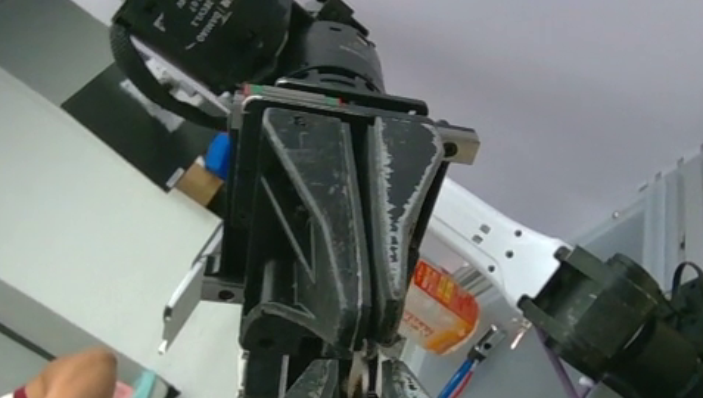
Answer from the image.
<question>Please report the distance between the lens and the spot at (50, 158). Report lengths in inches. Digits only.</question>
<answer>113.0</answer>
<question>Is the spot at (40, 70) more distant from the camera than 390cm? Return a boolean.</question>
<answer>false</answer>
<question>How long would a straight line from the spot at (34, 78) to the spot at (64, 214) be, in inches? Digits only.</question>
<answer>28.6</answer>
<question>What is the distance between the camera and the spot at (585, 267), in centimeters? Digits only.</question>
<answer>45.7</answer>
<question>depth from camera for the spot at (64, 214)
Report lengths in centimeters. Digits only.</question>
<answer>276.2</answer>
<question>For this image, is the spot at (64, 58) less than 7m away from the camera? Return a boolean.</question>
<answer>true</answer>
